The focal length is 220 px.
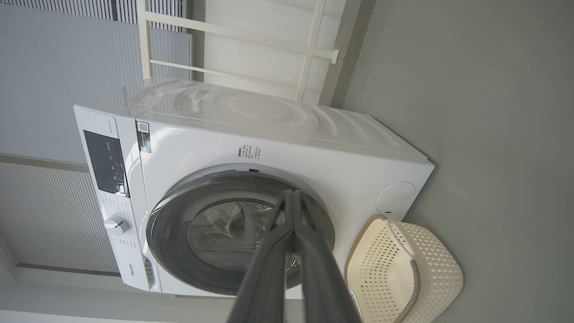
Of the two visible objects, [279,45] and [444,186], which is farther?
[279,45]

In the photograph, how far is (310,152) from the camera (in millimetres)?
472

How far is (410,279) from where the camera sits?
58.9cm

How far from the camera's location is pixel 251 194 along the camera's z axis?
478 mm

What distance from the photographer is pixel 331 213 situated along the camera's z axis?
57.0 centimetres

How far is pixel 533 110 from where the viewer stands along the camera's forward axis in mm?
352

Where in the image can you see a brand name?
(133, 268)

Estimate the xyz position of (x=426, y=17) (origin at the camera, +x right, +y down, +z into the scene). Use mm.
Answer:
(422, -430, 651)

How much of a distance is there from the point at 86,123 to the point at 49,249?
2.00 metres

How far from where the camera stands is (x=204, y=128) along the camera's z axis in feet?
1.43

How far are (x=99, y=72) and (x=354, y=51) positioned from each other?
1275 mm

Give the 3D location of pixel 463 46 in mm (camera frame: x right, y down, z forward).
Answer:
(420, -270, 510)

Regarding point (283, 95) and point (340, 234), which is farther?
point (283, 95)

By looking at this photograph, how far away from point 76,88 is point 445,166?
162.2 centimetres

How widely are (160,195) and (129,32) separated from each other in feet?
3.23

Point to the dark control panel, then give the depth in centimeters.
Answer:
(106, 168), 46.5 centimeters

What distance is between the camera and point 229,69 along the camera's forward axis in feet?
3.60

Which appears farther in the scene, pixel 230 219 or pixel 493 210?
pixel 230 219

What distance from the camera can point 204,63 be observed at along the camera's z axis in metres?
1.07
